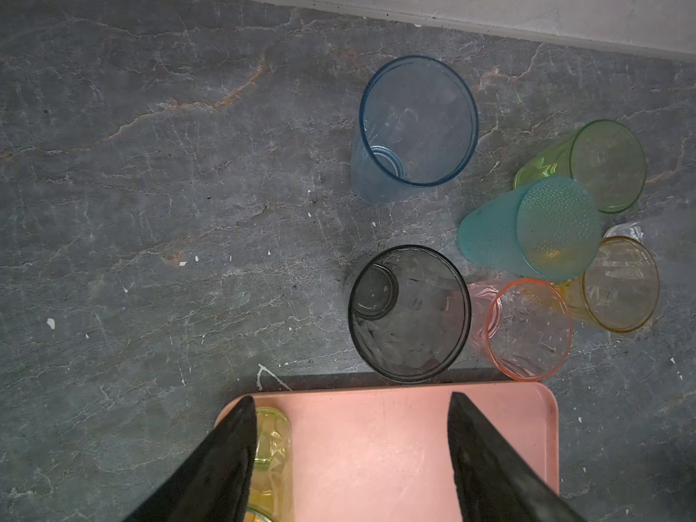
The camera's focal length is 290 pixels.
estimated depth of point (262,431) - 31.1 centimetres
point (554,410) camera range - 34.4 centimetres
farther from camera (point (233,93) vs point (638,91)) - point (638,91)
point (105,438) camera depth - 29.9 centimetres
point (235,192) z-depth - 31.1 centimetres
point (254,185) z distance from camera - 31.3 centimetres
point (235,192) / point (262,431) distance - 23.5 centimetres
